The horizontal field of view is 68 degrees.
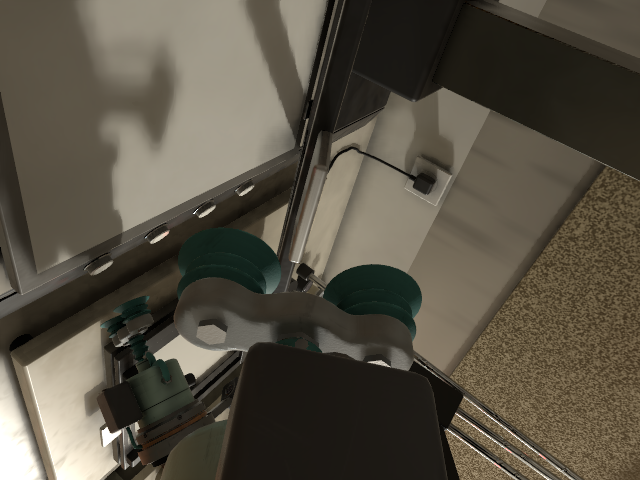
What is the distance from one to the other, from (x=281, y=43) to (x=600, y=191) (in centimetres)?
65.9

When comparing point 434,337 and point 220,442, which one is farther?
point 434,337

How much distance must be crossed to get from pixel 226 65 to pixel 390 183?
2.346 ft

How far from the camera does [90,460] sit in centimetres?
69.3

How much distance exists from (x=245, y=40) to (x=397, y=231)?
0.775 meters

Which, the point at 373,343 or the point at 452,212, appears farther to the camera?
the point at 452,212

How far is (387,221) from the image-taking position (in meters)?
1.132

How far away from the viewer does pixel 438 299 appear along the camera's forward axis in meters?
1.147

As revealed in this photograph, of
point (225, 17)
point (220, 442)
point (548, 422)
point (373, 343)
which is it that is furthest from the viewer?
point (548, 422)

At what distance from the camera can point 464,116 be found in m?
0.919

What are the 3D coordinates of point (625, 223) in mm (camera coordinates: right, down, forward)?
(539, -29, 831)

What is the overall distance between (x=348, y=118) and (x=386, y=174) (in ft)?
1.209

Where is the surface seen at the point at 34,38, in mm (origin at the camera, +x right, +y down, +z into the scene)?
(-161, -114, 265)

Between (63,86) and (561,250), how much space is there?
892 millimetres

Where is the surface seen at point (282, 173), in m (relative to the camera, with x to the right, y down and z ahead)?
(-0.063, -0.112, 0.796)

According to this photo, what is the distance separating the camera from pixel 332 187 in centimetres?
102.8

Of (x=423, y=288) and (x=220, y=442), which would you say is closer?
(x=220, y=442)

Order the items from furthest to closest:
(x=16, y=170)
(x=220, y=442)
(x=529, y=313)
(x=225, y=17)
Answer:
(x=529, y=313) > (x=225, y=17) > (x=16, y=170) > (x=220, y=442)

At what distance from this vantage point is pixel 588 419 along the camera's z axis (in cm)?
104.5

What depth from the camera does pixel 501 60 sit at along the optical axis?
505mm

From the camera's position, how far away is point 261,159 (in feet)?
1.782

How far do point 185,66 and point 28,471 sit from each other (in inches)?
24.01

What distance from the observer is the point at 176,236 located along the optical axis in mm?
638
